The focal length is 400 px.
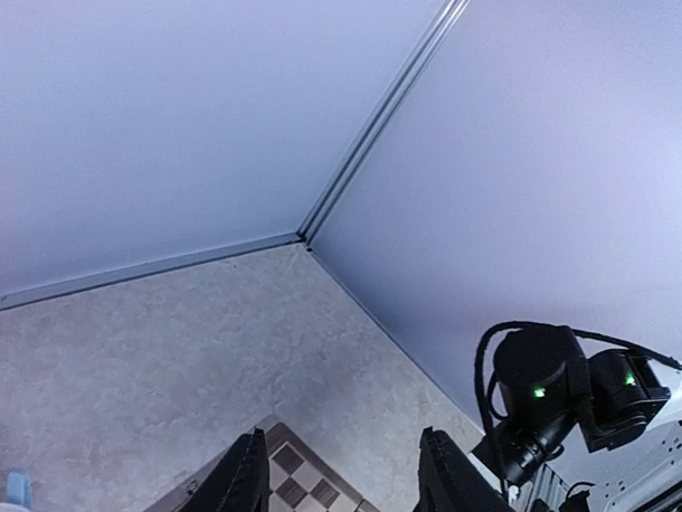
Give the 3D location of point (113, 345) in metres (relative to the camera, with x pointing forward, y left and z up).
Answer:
(0.430, 0.285, -0.113)

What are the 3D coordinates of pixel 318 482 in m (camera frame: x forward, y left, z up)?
(0.416, 0.027, -0.268)

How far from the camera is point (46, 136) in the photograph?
0.317 meters

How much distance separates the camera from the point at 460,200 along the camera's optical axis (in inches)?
28.18

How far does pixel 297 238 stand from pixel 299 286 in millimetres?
187

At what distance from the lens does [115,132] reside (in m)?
0.384

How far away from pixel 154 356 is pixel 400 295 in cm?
51.4

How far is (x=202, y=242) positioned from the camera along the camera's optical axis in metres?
0.665

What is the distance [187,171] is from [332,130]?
292 millimetres

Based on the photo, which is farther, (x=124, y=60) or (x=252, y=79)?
(x=252, y=79)

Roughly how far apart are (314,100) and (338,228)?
334mm

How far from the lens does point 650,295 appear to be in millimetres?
542

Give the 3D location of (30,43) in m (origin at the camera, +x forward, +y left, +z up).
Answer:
(0.237, 0.275, 0.189)

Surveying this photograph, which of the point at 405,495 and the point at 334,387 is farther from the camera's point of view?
the point at 334,387

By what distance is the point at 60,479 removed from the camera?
0.911 ft

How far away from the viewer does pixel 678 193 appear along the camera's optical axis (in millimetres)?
489

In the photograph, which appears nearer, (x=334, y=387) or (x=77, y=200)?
(x=77, y=200)

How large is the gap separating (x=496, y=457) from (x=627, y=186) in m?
0.529

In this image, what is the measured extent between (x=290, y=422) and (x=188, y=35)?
0.491 meters

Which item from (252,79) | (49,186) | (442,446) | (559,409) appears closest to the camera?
(442,446)

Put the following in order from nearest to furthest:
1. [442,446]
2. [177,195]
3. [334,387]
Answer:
1. [442,446]
2. [177,195]
3. [334,387]

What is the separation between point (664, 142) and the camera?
1.600 ft

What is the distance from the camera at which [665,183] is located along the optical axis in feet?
1.639
